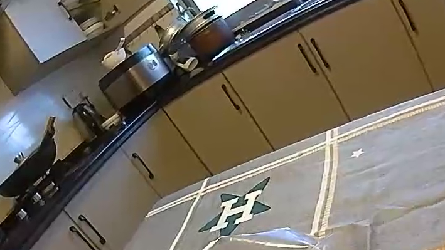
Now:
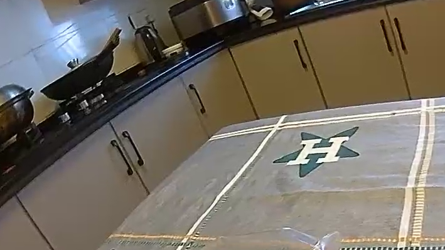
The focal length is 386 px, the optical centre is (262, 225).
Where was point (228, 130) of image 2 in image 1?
[161, 203]
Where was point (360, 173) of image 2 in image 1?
[271, 227]
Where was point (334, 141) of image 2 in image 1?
[249, 197]
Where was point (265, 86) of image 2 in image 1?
[206, 138]
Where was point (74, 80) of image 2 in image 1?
[23, 175]
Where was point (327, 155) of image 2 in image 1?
[243, 214]
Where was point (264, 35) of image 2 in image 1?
[193, 87]
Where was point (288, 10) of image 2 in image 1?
[211, 56]
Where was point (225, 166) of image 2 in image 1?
[160, 243]
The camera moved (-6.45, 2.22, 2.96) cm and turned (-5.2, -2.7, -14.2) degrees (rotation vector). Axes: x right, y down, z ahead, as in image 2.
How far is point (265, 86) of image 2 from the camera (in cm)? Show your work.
Same point in image 1: (206, 138)
Lens distortion: too large to triangulate
Depth by eye: about 164.2 cm
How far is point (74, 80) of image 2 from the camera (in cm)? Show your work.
Same point in image 1: (23, 175)
Lens distortion: too large to triangulate
Depth by eye: about 121.7 cm
